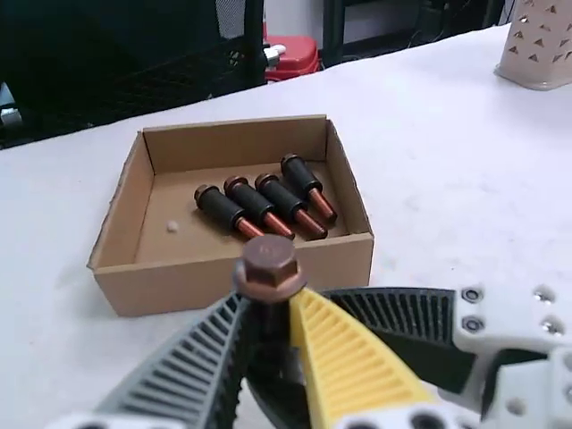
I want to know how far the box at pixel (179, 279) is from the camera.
25.9 cm
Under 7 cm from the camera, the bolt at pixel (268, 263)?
no
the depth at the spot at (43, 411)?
23.2 cm
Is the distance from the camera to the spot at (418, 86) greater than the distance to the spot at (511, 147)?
yes
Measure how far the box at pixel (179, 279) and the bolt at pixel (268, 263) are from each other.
15.8 cm
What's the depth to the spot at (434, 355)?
12.3 cm
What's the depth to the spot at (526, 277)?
28.4 cm
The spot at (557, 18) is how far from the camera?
43.0 cm
